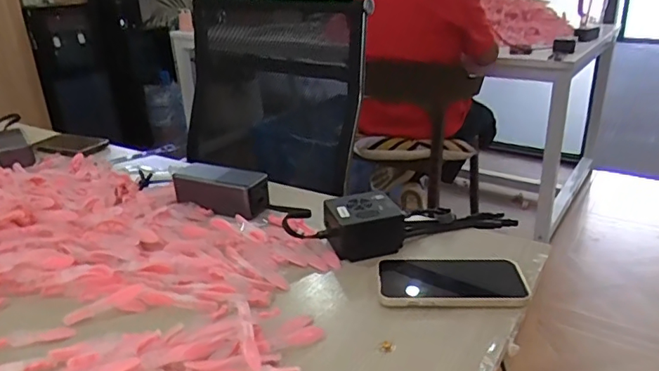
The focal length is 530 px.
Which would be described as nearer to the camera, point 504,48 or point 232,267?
point 232,267

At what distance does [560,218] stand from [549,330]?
32.30 inches

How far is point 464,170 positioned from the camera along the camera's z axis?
236.9 centimetres

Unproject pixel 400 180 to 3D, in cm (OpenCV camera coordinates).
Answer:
(26.1, -1.9, 194.9)

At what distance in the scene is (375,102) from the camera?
1483 millimetres

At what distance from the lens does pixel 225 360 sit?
1.429 ft

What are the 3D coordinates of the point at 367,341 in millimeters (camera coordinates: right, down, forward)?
(34, 140, 474)

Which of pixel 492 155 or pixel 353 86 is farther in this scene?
pixel 492 155

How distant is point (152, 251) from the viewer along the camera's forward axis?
1.978 ft

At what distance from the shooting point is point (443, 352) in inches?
18.13

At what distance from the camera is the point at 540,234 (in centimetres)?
206.9

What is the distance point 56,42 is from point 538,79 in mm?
2162

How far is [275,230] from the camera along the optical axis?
0.638m

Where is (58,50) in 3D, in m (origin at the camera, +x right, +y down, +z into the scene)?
(-1.300, -0.649, 2.531)

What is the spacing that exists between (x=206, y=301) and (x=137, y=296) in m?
0.075

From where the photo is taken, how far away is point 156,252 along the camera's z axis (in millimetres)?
595

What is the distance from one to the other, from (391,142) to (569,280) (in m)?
0.743

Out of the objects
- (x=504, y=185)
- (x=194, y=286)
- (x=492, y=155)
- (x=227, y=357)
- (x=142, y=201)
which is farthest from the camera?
(x=492, y=155)

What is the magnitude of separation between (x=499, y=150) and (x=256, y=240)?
91.12 inches

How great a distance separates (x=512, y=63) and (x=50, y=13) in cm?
208.6

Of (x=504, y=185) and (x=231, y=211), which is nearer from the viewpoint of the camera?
(x=231, y=211)

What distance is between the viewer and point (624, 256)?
1.897 meters

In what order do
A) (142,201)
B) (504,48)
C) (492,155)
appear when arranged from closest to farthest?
(142,201) < (504,48) < (492,155)
